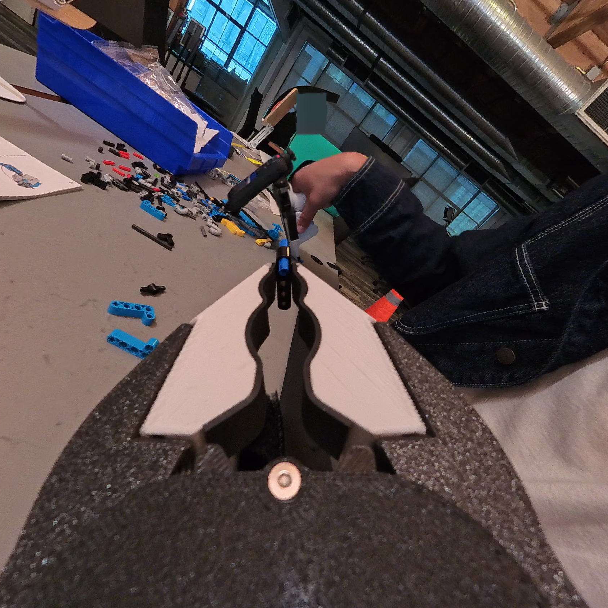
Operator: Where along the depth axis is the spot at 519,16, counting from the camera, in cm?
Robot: Approx. 263.7 cm
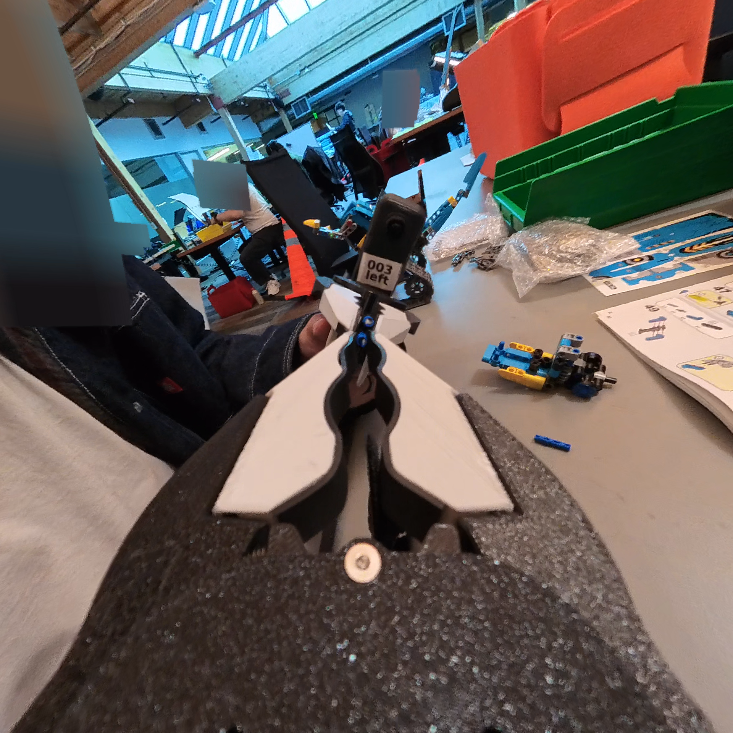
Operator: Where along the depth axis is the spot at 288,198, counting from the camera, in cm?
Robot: Approx. 117.3 cm
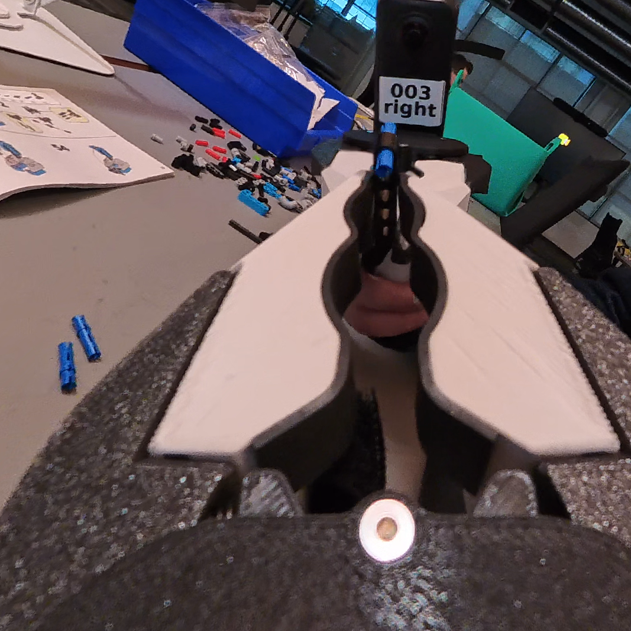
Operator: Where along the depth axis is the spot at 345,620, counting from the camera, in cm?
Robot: Approx. 5.2 cm
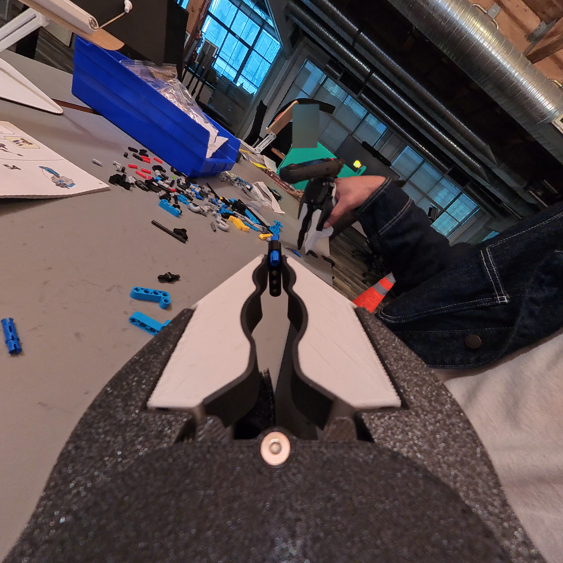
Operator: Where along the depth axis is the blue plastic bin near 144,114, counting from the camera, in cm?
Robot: Approx. 48.6 cm
